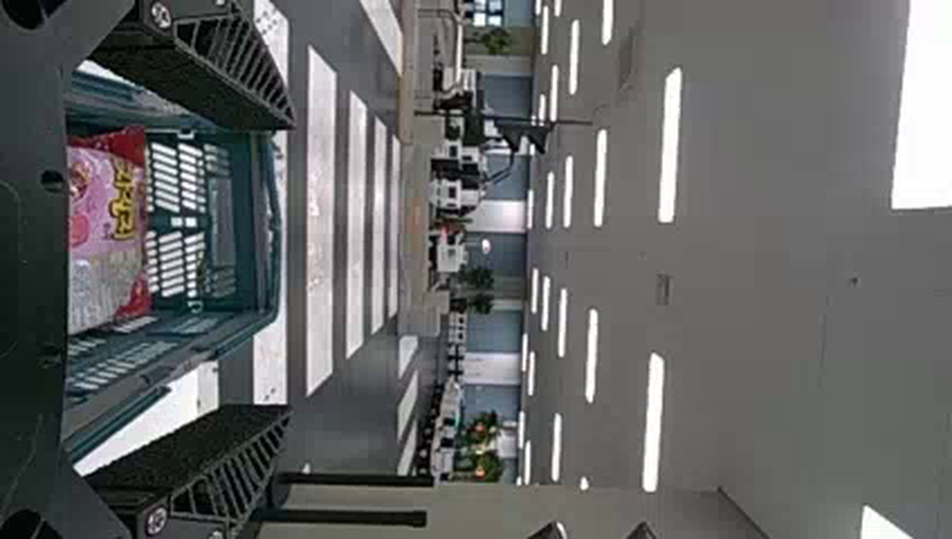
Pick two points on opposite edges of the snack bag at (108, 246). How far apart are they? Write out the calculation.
Actual span ≈ 16.4 cm
Endpoints: (108, 135), (108, 322)
Span in pixels = 322 − 135 = 187 px
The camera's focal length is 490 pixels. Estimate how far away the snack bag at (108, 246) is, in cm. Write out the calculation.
Distance from the camera = focal length × actual span / span in pixels = 490 × 16.4 / 187 = 43.0 cm
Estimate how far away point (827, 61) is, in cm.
226.0
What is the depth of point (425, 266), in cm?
744.2
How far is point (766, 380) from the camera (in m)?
2.634
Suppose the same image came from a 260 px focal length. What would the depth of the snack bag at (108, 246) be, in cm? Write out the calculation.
Distance from the camera = focal length × actual span / span in pixels = 260 × 16.4 / 187 = 22.8 cm
